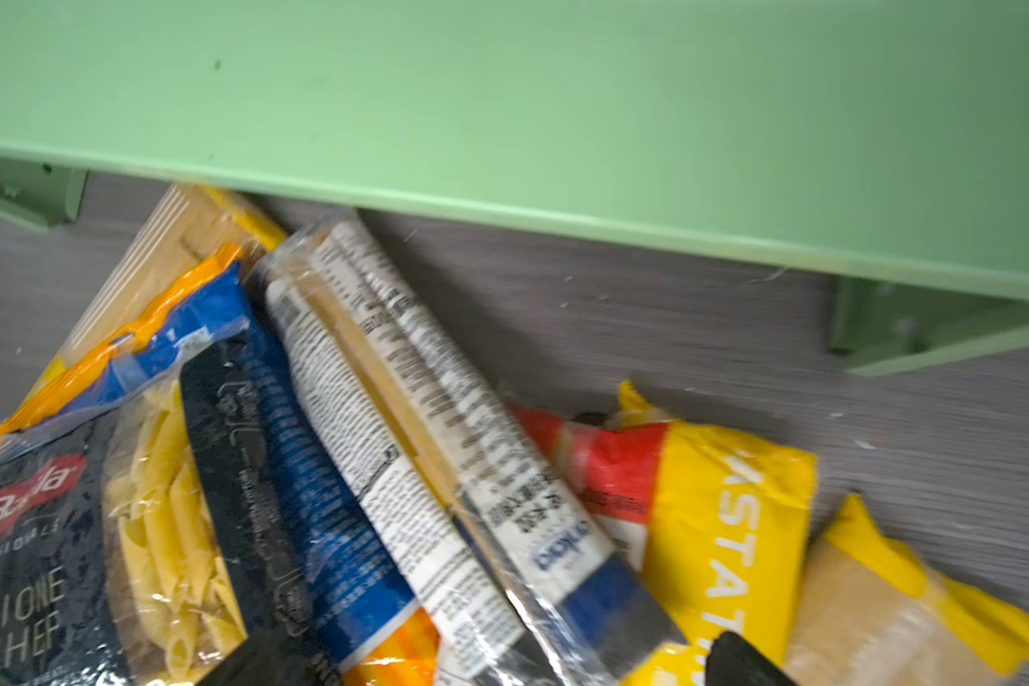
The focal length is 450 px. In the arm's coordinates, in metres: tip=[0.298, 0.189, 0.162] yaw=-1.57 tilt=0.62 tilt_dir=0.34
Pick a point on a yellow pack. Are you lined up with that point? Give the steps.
Yellow pack: at (736, 483)
Going straight down, the gripper lands at: (543, 555)
Gap right in the picture: about 0.082 m
Gap up in the picture: about 0.026 m
Picture right, in the arm's axes = (cos(yaw), sin(yaw)) = (cos(-1.57), sin(-1.57)) = (0.001, -1.000)
Picture up, in the arm's axes = (-sin(yaw), cos(yaw)) = (1.000, 0.001)
Move = gap right * picture right + gap up * picture up = 0.082 * (0.001, -1.000) + 0.026 * (1.000, 0.001) = (0.026, -0.082) m
Target = tip + move = (0.298, 0.189) + (0.026, -0.082) = (0.324, 0.107) m
Length of the move = sqrt(0.026^2 + (-0.082)^2) = 0.086 m
Lined up (within 0.02 m)? 0.086 >= 0.02, so no
